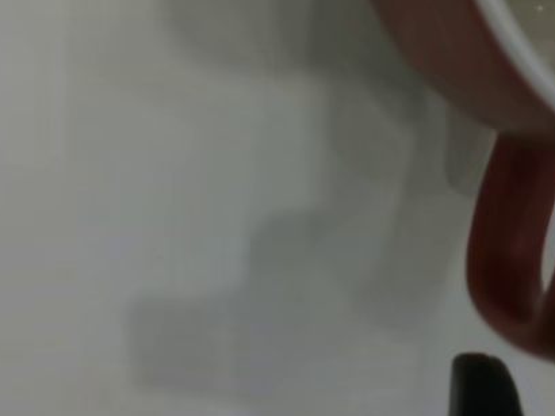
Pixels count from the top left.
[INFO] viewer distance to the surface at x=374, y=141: 20.4 cm
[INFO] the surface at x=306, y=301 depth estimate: 21.6 cm
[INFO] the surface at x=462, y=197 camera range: 20.6 cm
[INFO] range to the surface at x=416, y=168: 20.5 cm
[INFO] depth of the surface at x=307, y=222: 21.1 cm
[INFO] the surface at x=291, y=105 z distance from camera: 20.4 cm
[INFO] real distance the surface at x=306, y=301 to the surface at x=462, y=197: 4.9 cm
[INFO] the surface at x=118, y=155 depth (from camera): 21.0 cm
